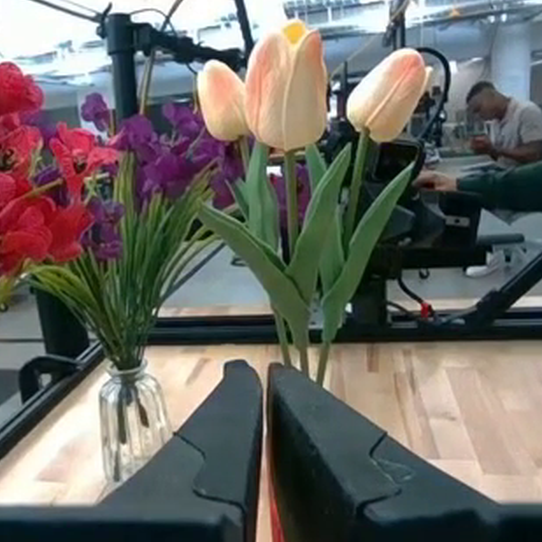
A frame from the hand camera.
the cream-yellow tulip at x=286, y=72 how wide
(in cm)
~3.1 centimetres
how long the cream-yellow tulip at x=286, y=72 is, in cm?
~4.5 centimetres
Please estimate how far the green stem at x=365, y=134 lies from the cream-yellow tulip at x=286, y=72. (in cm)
~9.8 centimetres
